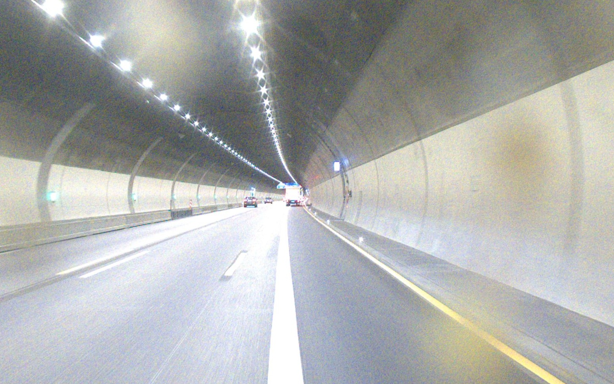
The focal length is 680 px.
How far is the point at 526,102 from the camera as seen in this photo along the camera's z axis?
11106 millimetres

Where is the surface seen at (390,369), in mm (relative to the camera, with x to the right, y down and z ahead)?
(764, 1543, 6210)

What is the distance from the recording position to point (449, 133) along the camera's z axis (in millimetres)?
16240

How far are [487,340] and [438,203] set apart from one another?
1069cm

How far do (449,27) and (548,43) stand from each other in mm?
3442

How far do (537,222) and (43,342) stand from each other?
755 cm

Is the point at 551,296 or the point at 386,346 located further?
the point at 551,296

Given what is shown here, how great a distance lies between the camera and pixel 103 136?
138 feet

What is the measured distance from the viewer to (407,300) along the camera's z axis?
10.6m

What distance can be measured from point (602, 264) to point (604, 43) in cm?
259

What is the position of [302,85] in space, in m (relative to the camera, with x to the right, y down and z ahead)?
(-0.21, -4.86, 32.64)

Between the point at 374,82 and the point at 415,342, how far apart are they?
1480 centimetres

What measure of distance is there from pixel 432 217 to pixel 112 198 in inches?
1416

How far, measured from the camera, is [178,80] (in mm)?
39804

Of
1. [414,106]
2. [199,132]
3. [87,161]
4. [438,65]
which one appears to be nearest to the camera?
[438,65]

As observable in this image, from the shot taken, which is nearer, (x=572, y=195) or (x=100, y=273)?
(x=572, y=195)

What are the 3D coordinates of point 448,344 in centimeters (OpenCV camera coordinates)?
(152, 156, 733)

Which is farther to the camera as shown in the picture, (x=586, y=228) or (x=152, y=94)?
(x=152, y=94)

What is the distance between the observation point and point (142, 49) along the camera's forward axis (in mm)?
31154

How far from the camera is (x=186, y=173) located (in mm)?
79735

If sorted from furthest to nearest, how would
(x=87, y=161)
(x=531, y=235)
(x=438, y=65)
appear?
1. (x=87, y=161)
2. (x=438, y=65)
3. (x=531, y=235)

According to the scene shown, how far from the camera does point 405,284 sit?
12.5 metres

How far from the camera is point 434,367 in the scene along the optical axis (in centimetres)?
634
